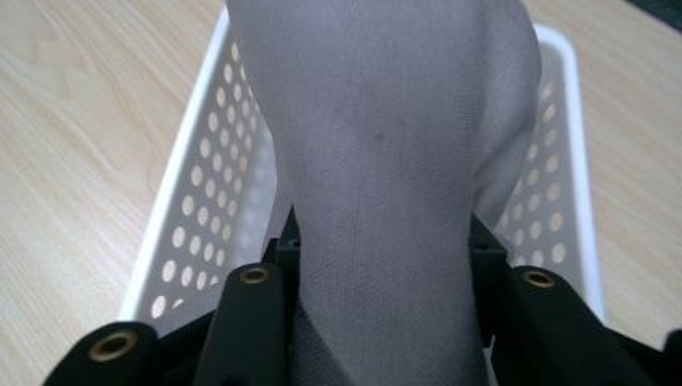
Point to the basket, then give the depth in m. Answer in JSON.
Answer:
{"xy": [201, 217], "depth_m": 0.163}

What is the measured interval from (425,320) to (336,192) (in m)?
0.03

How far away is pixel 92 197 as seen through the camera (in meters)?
0.21

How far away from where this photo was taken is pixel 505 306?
67mm

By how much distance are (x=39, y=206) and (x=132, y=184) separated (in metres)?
0.06

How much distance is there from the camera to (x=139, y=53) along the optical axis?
0.25 m

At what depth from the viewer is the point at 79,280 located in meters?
0.20

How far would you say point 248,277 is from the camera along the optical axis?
0.07 metres

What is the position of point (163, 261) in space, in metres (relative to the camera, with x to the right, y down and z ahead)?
(-0.069, 0.027, 0.135)

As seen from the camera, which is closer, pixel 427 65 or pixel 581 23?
pixel 427 65

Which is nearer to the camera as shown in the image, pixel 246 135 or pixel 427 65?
pixel 427 65

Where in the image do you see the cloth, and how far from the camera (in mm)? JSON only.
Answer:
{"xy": [386, 121], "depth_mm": 76}

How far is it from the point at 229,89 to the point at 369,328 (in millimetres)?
147

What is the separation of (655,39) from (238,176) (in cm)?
32.0

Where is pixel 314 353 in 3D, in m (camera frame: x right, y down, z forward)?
(-0.005, 0.031, 0.068)

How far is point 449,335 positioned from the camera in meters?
0.07

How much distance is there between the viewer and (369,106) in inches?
3.01

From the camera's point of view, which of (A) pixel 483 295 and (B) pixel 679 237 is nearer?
(A) pixel 483 295

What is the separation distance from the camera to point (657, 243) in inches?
8.25
